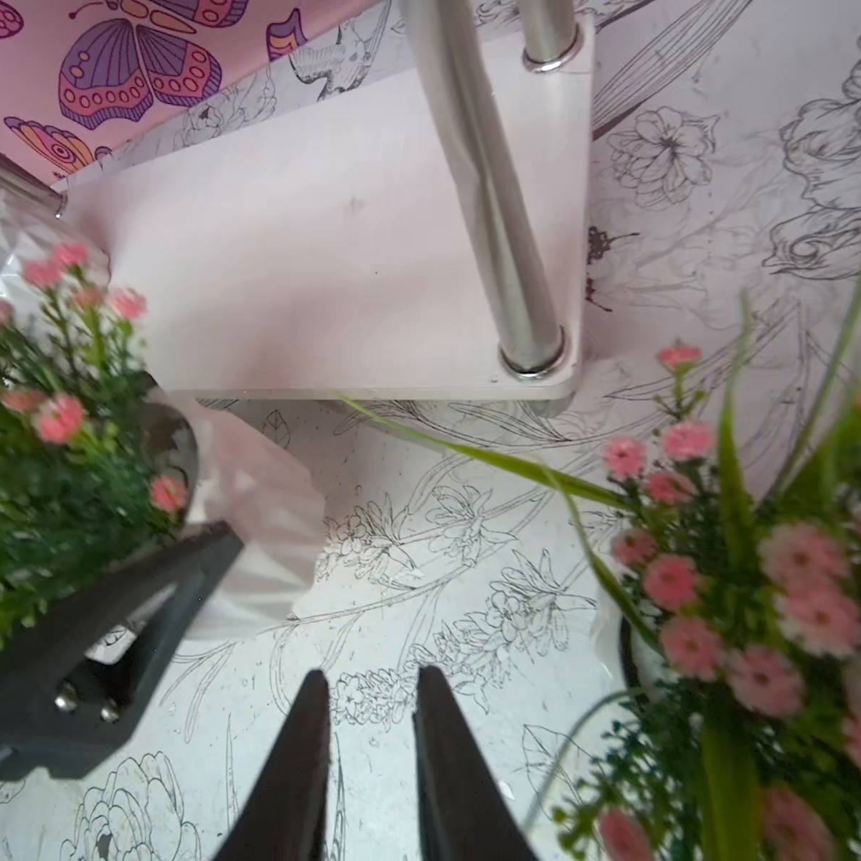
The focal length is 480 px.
gripper-frame offset to the metal leg seen at column 441, row 31?
Looks like 1.3 cm to the right, 10.9 cm up and 5.2 cm forward.
